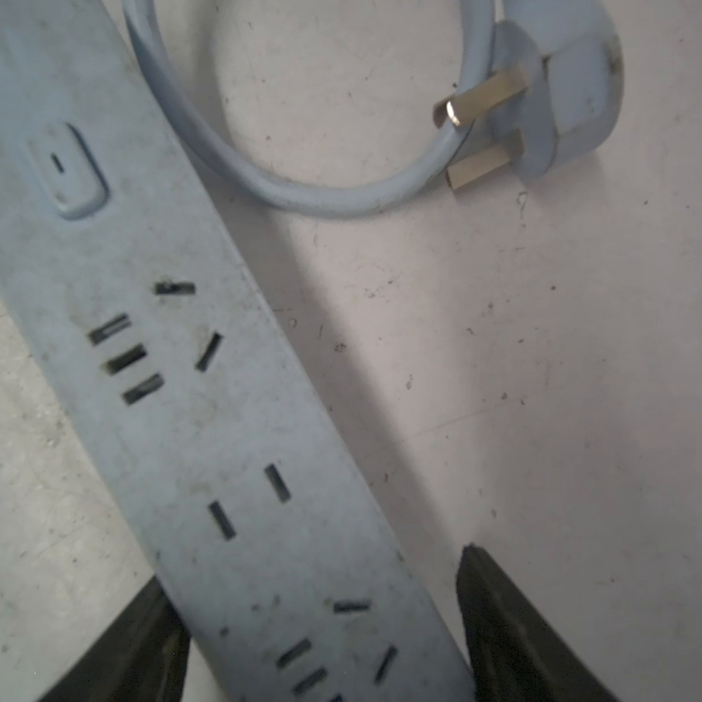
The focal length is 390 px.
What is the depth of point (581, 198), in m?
0.121
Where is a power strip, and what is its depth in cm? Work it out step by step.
Pixel: (57, 159)
Endpoints: (73, 425), (272, 315)
Span in the image = sqrt((272 - 73)^2 + (425 - 315)^2) = 227 px
True span: about 4.1 cm
Depth = focal length * true span / span in the image = 390 * 4.1 / 227 = 7.0 cm
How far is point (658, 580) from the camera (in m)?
0.120
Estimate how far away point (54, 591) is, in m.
0.099
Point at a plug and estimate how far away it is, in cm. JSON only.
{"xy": [548, 100], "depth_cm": 9.2}
